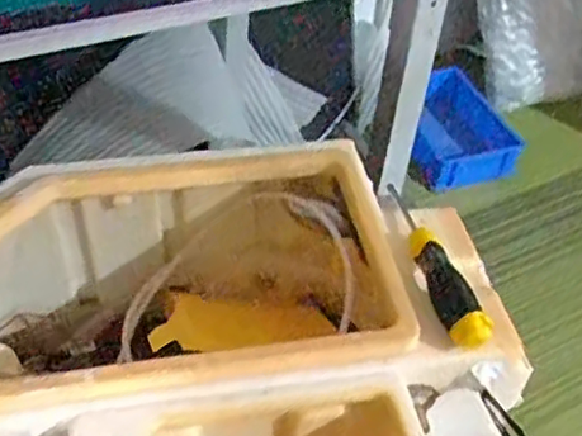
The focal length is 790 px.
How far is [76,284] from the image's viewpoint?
0.746m

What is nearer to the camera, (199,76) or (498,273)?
(199,76)

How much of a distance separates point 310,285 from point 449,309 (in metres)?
0.240

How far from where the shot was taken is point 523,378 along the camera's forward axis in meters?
0.547

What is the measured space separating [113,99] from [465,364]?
801mm

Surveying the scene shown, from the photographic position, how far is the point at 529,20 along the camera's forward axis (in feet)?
5.464

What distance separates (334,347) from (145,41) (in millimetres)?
743

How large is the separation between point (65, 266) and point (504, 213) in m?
1.136

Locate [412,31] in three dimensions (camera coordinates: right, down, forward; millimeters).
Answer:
(126, -194, 811)

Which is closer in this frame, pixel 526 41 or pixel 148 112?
pixel 148 112

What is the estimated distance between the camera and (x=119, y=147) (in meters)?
1.191

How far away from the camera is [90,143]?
3.929 ft

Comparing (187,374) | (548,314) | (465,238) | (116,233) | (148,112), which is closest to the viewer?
(187,374)

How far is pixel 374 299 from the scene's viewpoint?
1.811 feet

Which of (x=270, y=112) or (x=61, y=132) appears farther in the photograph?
(x=270, y=112)

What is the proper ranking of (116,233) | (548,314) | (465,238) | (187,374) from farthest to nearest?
(548,314) > (116,233) > (465,238) > (187,374)

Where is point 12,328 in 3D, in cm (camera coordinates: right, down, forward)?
(-26.1, 10.4, 74.8)

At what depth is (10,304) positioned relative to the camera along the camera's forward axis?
29.13 inches

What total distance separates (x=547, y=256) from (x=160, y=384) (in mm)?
1274

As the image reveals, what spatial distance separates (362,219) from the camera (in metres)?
0.587

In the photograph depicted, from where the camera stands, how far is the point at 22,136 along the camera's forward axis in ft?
3.922

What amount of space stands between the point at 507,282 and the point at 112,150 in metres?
0.921

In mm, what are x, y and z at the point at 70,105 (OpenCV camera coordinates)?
(-326, -166, 1179)
